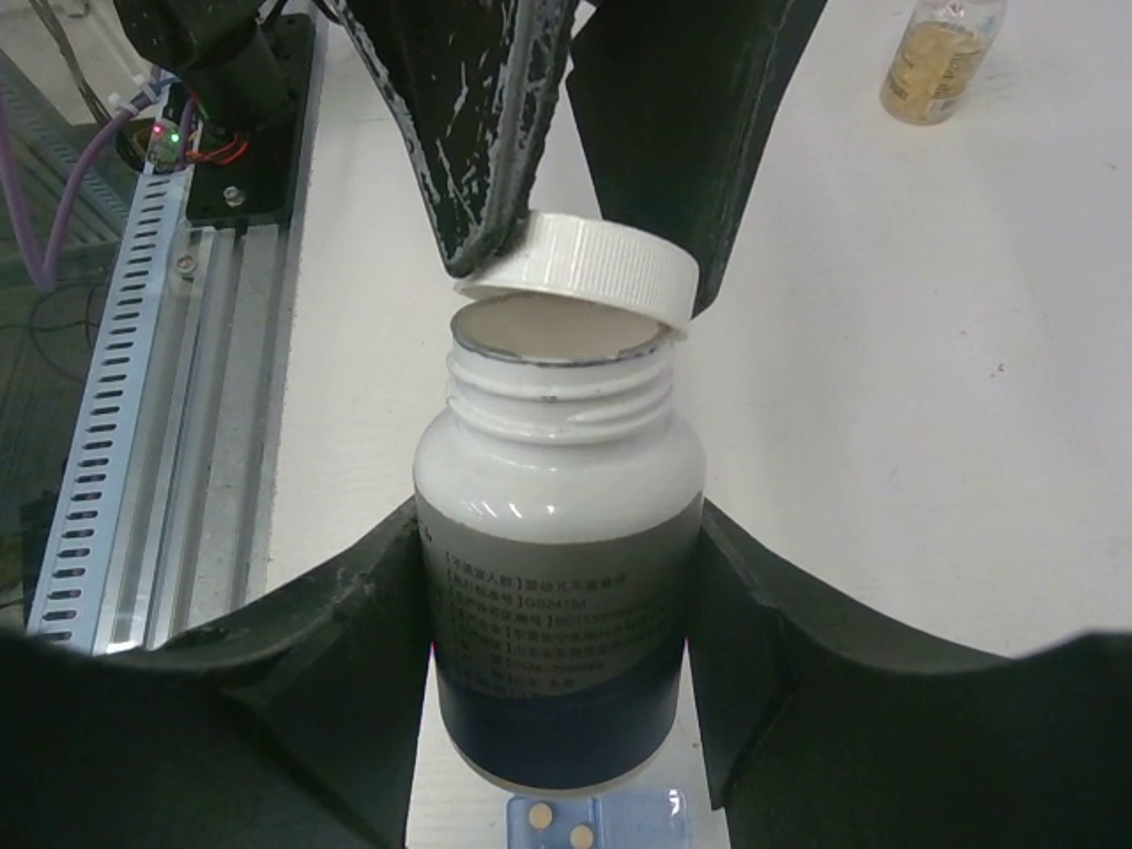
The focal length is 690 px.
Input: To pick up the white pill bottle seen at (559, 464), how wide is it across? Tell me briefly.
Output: The real width of the white pill bottle seen at (559, 464) is roughly 0.05 meters.
